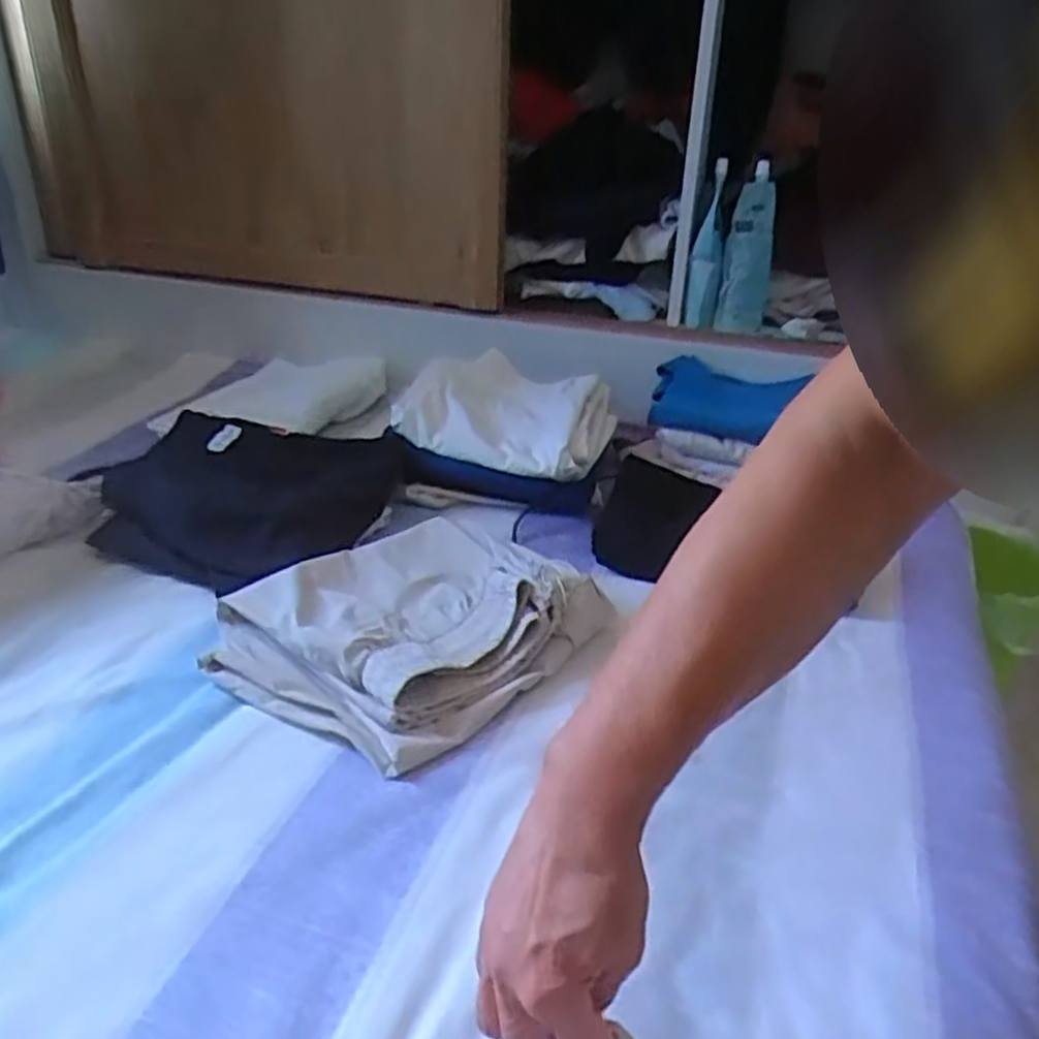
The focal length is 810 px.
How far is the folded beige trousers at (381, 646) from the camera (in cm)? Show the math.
Endpoints: (199, 665), (611, 607)
Actual size ≈ 37.1 cm
Size in pixels = √((611 − 199)² + (665 − 607)²) = 416 px
Depth = focal length × actual size ÷ size in pixels = 810 × 37.1 ÷ 416 = 72.2 cm
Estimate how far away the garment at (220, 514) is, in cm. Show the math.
Endpoints: (76, 477), (380, 516)
Actual size ≈ 34.2 cm
Size in pixels = √((380 − 76)² + (516 − 477)²) = 306 px
Depth = focal length × actual size ÷ size in pixels = 810 × 34.2 ÷ 306 = 90.5 cm
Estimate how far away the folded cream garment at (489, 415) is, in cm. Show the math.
Endpoints: (402, 391), (608, 444)
Actual size ≈ 26.3 cm
Size in pixels = √((608 − 402)² + (444 − 391)²) = 213 px
Depth = focal length × actual size ÷ size in pixels = 810 × 26.3 ÷ 213 = 100.0 cm
